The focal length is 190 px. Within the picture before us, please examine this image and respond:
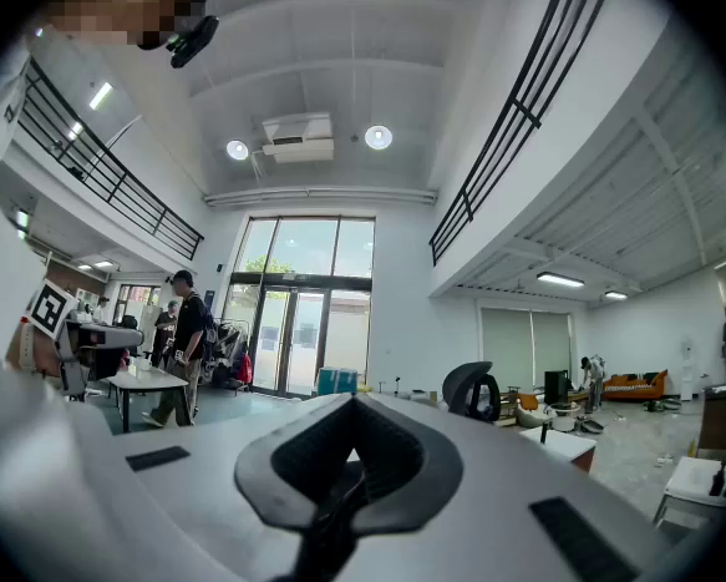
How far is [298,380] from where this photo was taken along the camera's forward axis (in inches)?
134.64

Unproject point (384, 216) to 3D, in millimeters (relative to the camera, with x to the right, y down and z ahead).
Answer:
(509, -1793, 4358)

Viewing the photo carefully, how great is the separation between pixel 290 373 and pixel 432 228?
4434 millimetres

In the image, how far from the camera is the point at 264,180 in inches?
163.71

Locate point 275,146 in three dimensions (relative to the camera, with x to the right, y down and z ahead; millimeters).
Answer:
(-1780, -3018, 3177)

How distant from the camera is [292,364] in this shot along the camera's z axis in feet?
11.54

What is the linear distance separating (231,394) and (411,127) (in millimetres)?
6455

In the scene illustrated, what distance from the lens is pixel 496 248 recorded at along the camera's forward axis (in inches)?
71.52

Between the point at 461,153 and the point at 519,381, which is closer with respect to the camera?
the point at 461,153

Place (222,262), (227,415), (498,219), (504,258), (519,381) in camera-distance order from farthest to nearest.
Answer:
1. (222,262)
2. (519,381)
3. (504,258)
4. (227,415)
5. (498,219)

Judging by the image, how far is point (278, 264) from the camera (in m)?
4.14

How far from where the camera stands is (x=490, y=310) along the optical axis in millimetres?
3646

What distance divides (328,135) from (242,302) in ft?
13.28

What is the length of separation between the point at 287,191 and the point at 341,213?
1429 millimetres

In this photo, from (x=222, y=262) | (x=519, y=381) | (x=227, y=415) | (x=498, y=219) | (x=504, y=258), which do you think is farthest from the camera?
(x=222, y=262)

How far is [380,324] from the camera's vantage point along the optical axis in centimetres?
356.5

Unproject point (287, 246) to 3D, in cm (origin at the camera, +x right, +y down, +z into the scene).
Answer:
(-182.1, -109.0, 429.9)

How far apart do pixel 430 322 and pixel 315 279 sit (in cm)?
252.1

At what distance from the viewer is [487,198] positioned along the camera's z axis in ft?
6.53

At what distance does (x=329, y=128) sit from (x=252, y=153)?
1.85 metres

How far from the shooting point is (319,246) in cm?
430.0

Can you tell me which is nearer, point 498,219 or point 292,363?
point 498,219

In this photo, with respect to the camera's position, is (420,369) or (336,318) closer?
(420,369)
